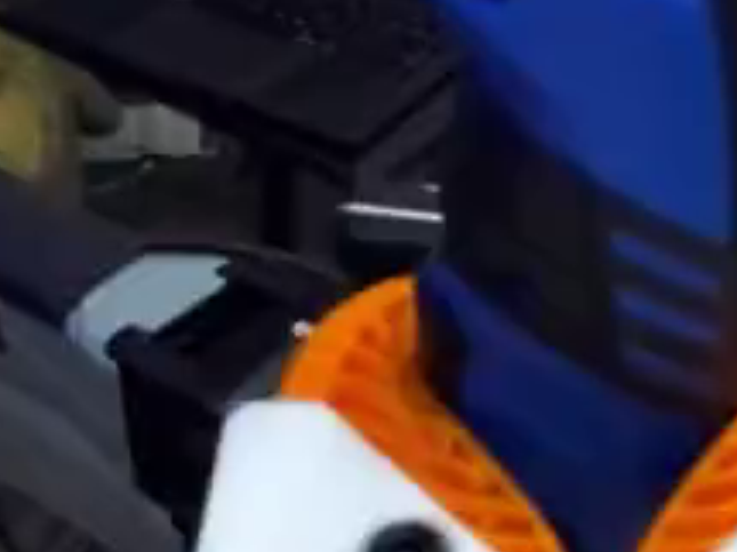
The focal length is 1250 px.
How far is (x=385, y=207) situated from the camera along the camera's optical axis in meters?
0.274

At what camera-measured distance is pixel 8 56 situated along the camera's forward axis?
158.7cm

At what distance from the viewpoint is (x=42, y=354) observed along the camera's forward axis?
425 millimetres

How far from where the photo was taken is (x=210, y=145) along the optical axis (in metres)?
2.298

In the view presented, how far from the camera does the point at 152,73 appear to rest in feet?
2.855

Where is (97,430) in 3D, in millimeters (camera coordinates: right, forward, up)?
(-85, 425, -49)

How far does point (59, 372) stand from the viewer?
423mm

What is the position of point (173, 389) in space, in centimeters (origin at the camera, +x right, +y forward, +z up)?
(-5.4, 37.3, -3.2)

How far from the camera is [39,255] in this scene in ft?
1.412

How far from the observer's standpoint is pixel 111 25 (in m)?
0.918

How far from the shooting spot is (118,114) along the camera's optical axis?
195.9 centimetres

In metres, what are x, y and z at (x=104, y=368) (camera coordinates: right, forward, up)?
(-0.078, 0.400, -0.027)
